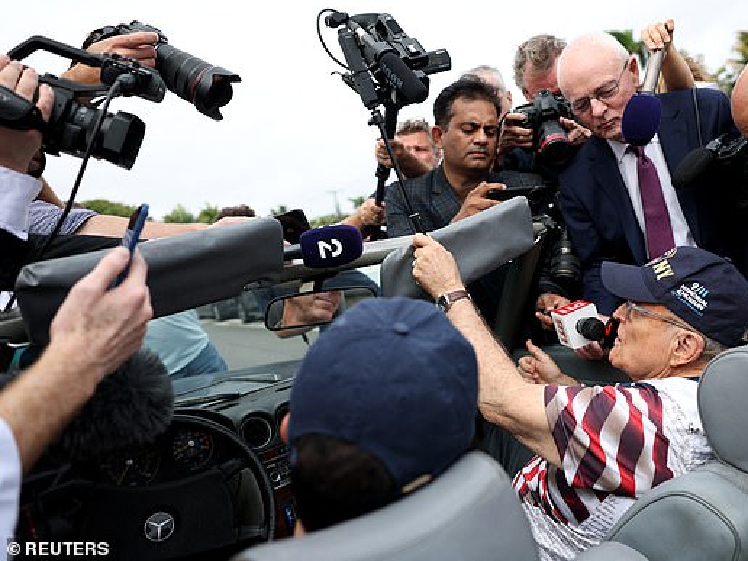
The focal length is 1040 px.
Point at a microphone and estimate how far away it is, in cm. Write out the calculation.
Pixel: (122, 409)
Edge pixels: (68, 455), (167, 371)
Size in pixels = sqrt((167 - 68)**2 + (455 - 371)**2) = 130 px
Physical size ~ 15.4 cm
Depth = focal length * physical size / size in pixels = 1040 * 15.4 / 130 = 123.2 cm
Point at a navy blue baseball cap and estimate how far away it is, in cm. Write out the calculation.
Pixel: (390, 387)
Edge pixels: (303, 358), (474, 416)
Size in pixels = sqrt((474 - 303)**2 + (416 - 358)**2) = 181 px
Physical size ~ 18.8 cm
Depth = focal length * physical size / size in pixels = 1040 * 18.8 / 181 = 108.0 cm
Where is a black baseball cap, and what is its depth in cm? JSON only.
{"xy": [689, 290], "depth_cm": 160.4}
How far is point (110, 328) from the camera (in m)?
1.190
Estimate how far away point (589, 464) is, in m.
1.457
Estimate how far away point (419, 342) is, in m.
1.092
